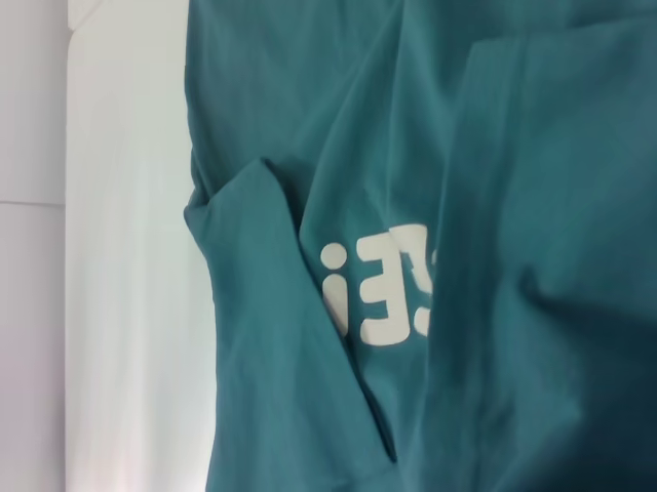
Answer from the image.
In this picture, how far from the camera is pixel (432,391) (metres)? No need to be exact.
0.26m
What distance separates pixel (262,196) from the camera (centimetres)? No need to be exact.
36cm
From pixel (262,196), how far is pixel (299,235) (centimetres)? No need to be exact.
4cm
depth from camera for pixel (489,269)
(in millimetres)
237mm
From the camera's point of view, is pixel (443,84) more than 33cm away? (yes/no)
no
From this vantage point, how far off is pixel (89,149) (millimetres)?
690mm
